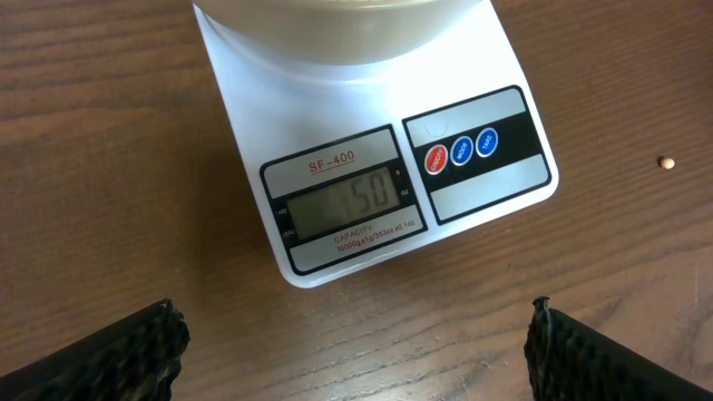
| the white scale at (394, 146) depth estimate | 0.175 m |
| required lateral move for the white scale | Right |
| Image-frame vertical shift to point the fingers at the white scale | Up |
